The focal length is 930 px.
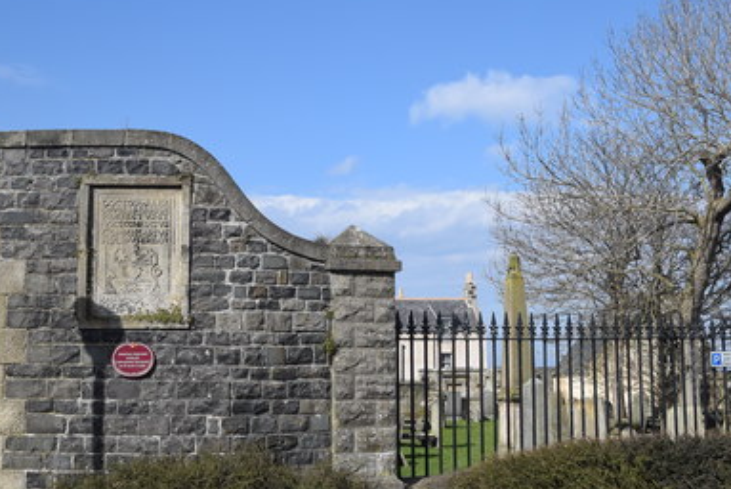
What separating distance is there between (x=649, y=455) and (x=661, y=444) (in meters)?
0.27

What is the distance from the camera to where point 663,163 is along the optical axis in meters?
16.5

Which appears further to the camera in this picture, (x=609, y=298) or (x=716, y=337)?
(x=609, y=298)

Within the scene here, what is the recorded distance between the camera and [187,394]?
9.16 m

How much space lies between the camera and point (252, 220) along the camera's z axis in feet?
31.0

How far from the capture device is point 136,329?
9189 mm

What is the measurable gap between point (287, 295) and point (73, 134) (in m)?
2.66

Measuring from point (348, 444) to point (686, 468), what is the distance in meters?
3.52

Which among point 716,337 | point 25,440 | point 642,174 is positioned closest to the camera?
point 25,440

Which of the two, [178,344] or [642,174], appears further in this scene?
[642,174]

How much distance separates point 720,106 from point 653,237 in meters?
3.14

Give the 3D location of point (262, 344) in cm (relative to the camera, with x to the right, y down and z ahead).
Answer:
(-102, 100, 932)

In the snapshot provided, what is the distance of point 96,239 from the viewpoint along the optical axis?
935cm

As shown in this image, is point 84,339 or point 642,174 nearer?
point 84,339

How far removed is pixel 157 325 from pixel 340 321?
1801 millimetres

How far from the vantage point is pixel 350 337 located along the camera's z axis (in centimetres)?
942

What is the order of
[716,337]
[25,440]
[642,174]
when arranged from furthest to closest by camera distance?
[642,174] > [716,337] > [25,440]

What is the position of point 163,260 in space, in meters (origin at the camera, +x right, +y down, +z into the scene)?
(-2.01, 0.16, 9.34)

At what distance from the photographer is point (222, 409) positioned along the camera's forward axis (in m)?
9.16

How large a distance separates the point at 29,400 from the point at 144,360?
114 centimetres

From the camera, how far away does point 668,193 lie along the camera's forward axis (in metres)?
17.4

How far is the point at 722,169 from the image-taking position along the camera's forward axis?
16246 mm

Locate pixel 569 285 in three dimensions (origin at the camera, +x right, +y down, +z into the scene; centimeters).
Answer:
(427, 86, 1924)
